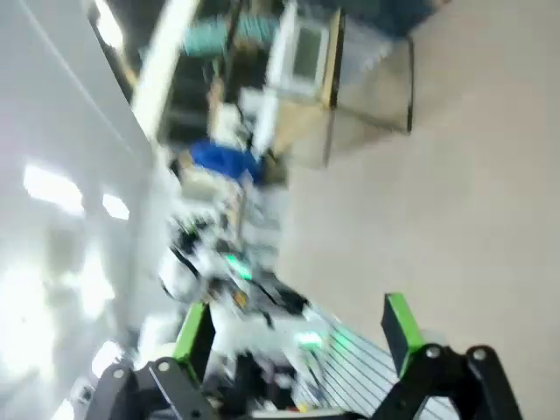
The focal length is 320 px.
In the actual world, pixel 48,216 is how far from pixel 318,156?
261.1 cm.

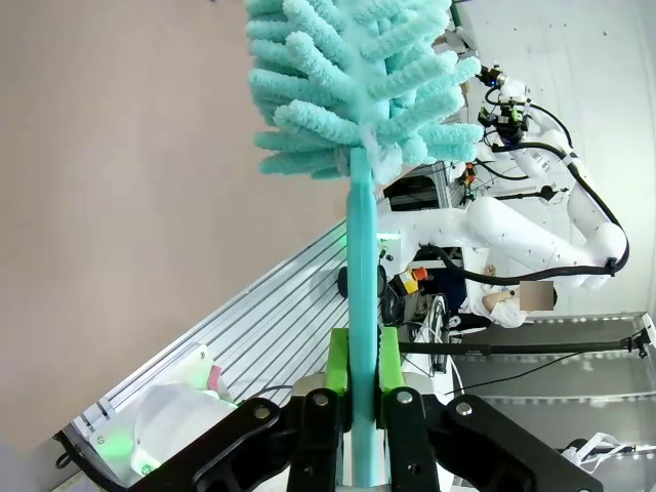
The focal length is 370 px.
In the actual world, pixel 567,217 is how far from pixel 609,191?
54.1 cm.

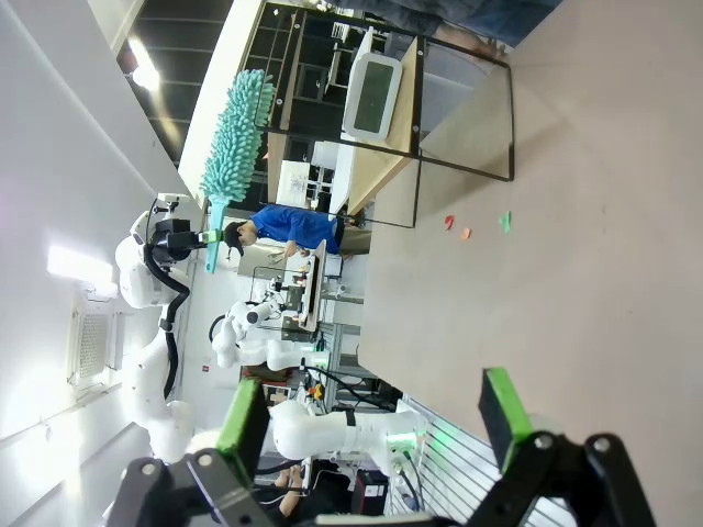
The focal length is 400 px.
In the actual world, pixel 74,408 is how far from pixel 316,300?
203.3 cm.

